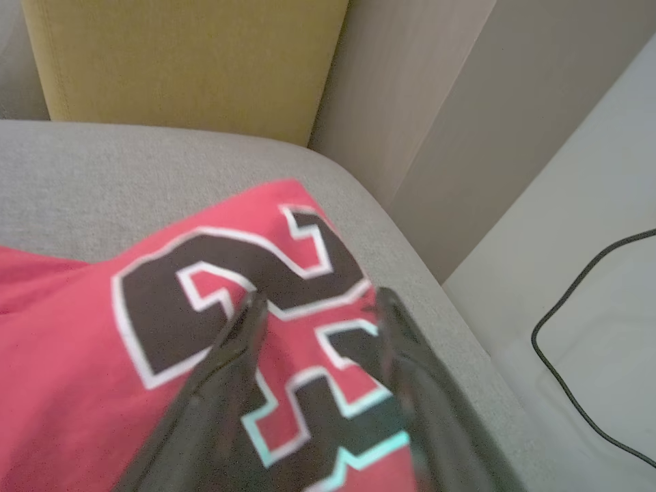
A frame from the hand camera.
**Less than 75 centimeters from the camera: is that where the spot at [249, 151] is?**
Yes.

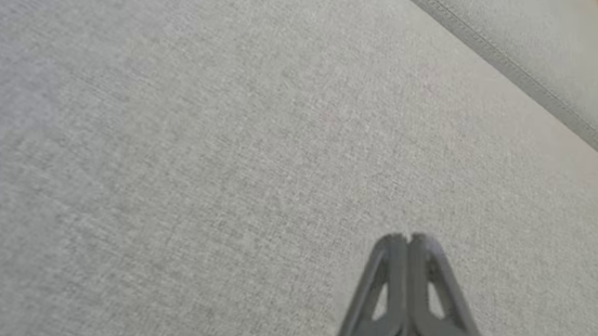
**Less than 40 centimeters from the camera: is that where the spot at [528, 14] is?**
No.

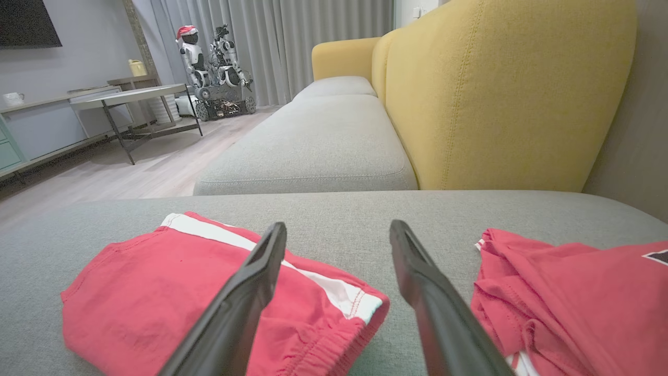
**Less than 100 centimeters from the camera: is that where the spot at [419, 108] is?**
Yes.

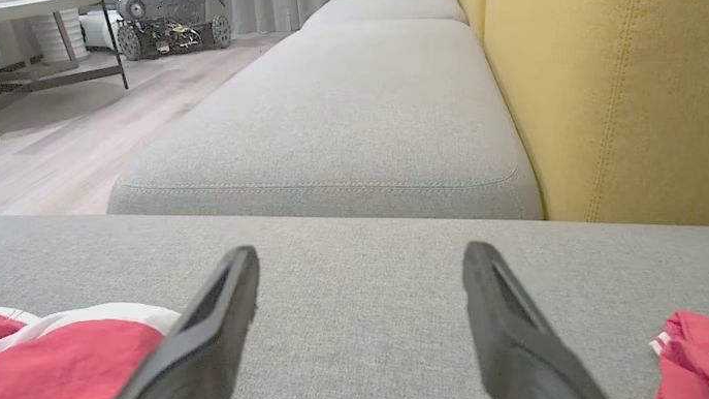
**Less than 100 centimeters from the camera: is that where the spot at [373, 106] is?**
Yes.

